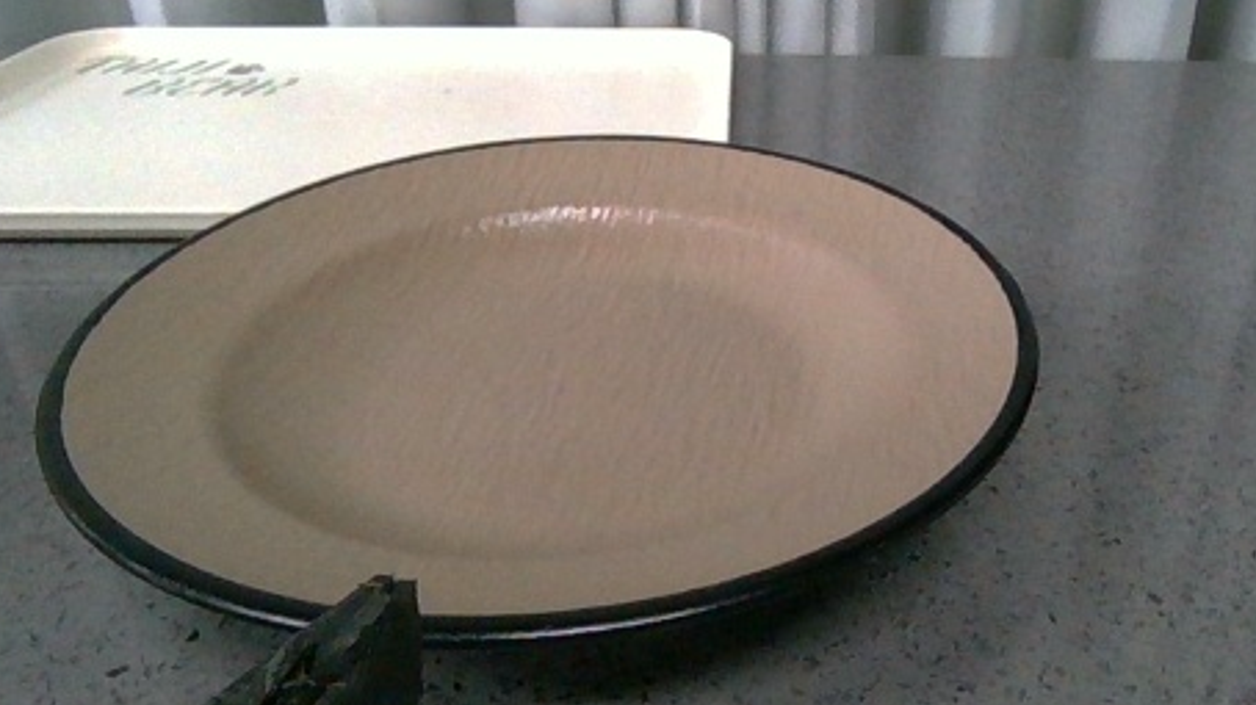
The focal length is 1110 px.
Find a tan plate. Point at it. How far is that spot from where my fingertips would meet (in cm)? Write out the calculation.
Where the fingertips would meet: at (839, 611), depth: about 10.0 cm
Tan plate: at (582, 385), depth: about 29.4 cm
Ahead = object depth - fingertip depth = 29.4 - 10.0 = 19.4 cm
Right of the fingertips: about -5.3 cm
Down from the fingertips: about -1.7 cm
Total distance = sqrt(ahead^2 + right^2 + down^2) = sqrt(19.4^2 + (-5.3)^2 + (-1.7)^2) = 20.2 cm
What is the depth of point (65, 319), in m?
0.366
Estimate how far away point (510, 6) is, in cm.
67.1
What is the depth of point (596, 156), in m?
0.354
